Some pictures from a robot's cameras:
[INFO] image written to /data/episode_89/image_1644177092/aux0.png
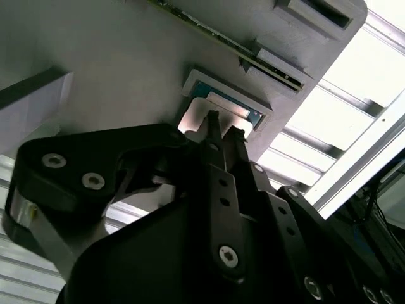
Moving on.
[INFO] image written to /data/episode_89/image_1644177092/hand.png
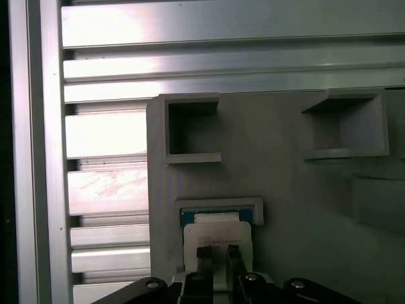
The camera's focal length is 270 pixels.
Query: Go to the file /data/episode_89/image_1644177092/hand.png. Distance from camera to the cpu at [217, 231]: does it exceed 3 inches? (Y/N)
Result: Y
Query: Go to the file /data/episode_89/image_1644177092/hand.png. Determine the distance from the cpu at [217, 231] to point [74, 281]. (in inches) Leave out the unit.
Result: 4
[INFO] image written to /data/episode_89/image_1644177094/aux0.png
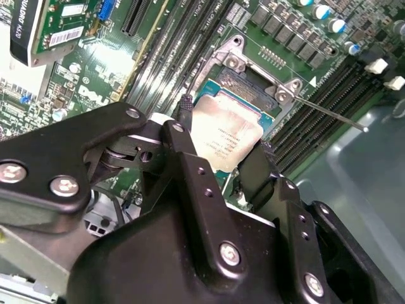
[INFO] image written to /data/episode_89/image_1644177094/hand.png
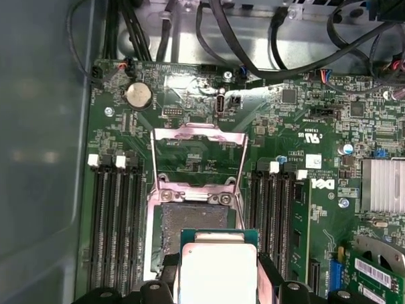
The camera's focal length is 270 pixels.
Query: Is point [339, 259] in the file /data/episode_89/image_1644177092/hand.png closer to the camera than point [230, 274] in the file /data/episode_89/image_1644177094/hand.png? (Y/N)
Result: N
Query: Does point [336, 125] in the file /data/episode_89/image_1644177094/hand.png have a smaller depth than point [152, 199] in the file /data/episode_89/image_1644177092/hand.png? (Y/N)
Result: N
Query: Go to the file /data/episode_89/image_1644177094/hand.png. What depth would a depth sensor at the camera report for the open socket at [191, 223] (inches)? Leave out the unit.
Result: 8
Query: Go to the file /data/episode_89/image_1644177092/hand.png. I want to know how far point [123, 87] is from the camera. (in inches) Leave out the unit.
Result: 8
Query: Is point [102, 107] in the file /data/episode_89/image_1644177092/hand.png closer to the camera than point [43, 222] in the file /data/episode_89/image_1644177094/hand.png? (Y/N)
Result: N
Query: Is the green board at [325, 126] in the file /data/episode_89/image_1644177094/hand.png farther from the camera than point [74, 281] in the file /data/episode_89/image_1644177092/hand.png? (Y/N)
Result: Y
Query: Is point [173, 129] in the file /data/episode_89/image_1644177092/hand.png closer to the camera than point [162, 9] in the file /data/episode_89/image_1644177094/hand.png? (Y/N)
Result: Y
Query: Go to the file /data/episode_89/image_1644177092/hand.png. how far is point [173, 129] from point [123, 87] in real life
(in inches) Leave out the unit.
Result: 2
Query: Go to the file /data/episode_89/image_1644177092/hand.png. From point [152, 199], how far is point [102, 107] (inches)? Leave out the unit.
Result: 3
